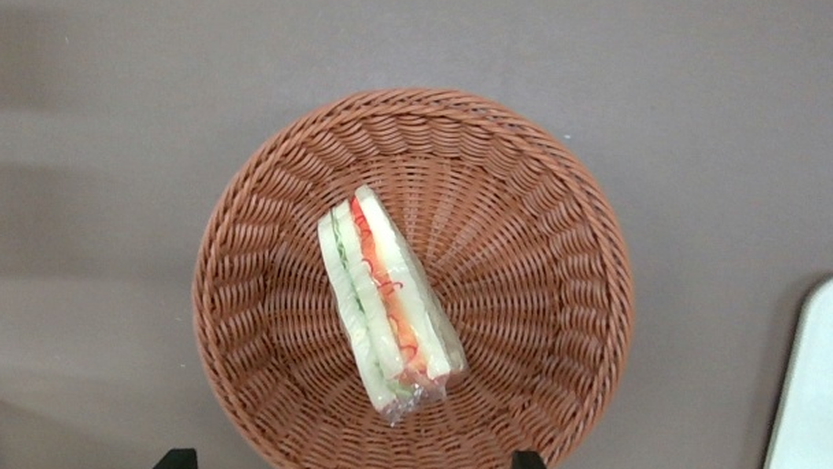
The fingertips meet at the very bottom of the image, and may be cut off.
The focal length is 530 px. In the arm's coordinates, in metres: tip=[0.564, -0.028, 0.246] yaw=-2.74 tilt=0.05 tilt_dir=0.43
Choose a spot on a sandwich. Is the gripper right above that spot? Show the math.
Sandwich: at (384, 313)
Spot straight below the gripper: (387, 344)
Gap right in the picture ~ -0.003 m
Gap up in the picture ~ 0.014 m
Picture right, in the arm's axes = (cos(yaw), sin(yaw)) = (cos(-2.74), sin(-2.74)) = (-0.920, -0.391)
Picture up, in the arm's axes = (-sin(yaw), cos(yaw)) = (0.391, -0.920)
Move = gap right * picture right + gap up * picture up = -0.003 * (-0.920, -0.391) + 0.014 * (0.391, -0.920) = (0.008, -0.012) m
Goal = tip + move = (0.564, -0.028) + (0.008, -0.012) = (0.572, -0.040) m
Length of the move = sqrt(0.008**2 + (-0.012)**2) = 0.014 m
Lined up (within 0.02 m)? 0.014 < 0.02, so yes
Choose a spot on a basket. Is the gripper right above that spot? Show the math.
Basket: at (544, 225)
Spot straight below the gripper: (387, 344)
Gap right in the picture ~ 0.105 m
Gap up in the picture ~ 0.059 m
Picture right, in the arm's axes = (cos(yaw), sin(yaw)) = (cos(-2.74), sin(-2.74)) = (-0.920, -0.391)
Picture up, in the arm's axes = (-sin(yaw), cos(yaw)) = (0.391, -0.920)
Move = gap right * picture right + gap up * picture up = 0.105 * (-0.920, -0.391) + 0.059 * (0.391, -0.920) = (-0.074, -0.095) m
Goal = tip + move = (0.564, -0.028) + (-0.074, -0.095) = (0.490, -0.123) m
Length of the move = sqrt((-0.074)**2 + (-0.095)**2) = 0.120 m
Lined up (within 0.02 m)? 0.120 >= 0.02, so no
